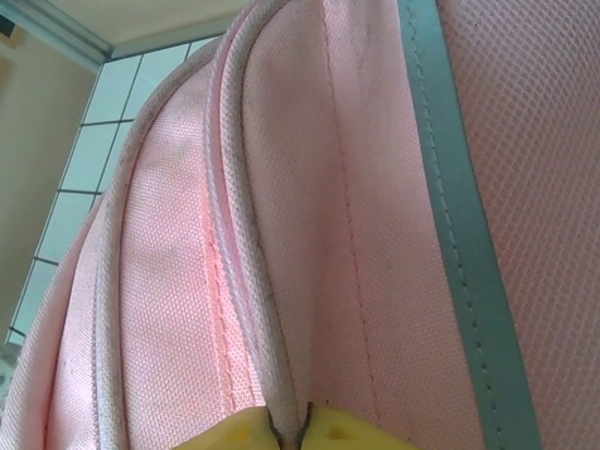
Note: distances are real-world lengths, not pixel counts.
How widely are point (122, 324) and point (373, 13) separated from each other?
0.099 metres

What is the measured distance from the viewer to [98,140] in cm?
66.5

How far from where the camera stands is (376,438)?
75 mm

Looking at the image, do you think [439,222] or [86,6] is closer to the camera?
[439,222]

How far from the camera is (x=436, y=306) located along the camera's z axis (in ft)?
0.362

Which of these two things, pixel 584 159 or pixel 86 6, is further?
pixel 86 6

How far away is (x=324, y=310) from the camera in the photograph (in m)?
0.107

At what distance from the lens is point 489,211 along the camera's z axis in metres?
0.114

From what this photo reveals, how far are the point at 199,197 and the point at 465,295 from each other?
2.58 inches

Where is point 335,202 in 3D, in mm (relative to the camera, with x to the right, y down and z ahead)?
(8, -5, 117)

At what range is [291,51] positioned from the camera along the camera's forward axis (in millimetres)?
119

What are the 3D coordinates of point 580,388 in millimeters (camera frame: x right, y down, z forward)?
(60, 35, 106)

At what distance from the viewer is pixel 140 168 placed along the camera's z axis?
0.134 m

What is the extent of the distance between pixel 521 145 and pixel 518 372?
51 mm

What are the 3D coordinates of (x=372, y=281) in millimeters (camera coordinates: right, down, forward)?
(16, 13, 114)

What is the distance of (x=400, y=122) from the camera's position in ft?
0.400

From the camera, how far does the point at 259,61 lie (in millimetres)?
111

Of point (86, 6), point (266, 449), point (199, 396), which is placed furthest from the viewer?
point (86, 6)

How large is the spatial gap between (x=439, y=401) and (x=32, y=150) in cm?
74.8

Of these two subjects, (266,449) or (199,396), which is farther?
(199,396)

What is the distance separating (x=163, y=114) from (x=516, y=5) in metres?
0.094

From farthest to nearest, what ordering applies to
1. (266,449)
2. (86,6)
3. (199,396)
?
(86,6) → (199,396) → (266,449)

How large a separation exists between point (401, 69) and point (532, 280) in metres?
0.058
